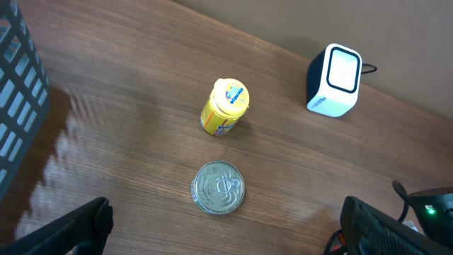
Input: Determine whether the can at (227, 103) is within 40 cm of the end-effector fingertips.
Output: Yes
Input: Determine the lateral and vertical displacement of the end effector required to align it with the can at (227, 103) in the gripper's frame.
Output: 0.1 cm right / 3.5 cm down
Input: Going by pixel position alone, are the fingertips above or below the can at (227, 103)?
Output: Below
